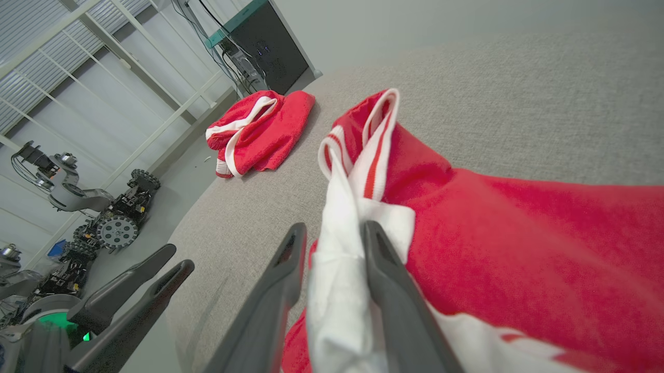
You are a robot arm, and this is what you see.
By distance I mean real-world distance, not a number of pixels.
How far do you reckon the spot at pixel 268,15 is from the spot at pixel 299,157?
61.7 inches.

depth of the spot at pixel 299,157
11.9 inches.

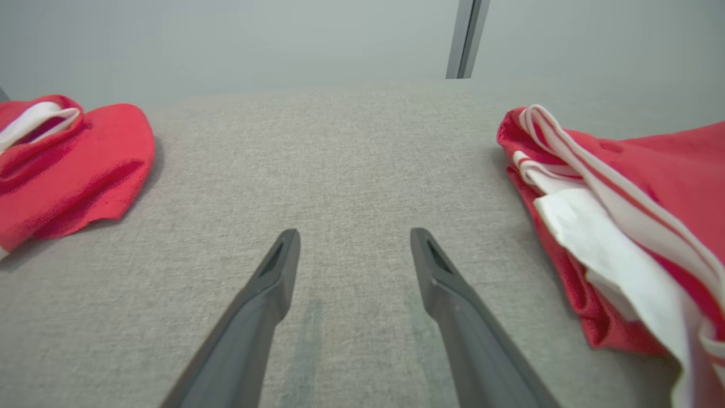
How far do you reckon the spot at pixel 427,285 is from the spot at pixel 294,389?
2.8 inches.

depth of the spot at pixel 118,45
20.1 inches.

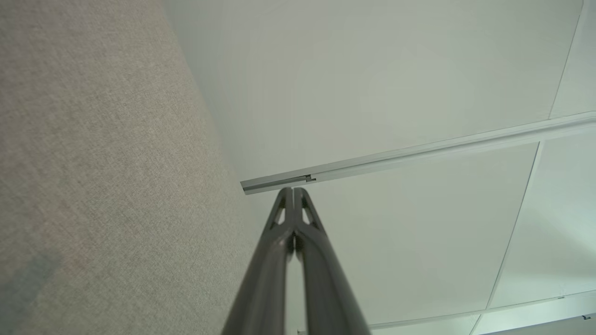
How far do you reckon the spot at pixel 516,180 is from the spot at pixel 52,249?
42.0 inches.

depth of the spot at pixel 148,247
6.8 inches.

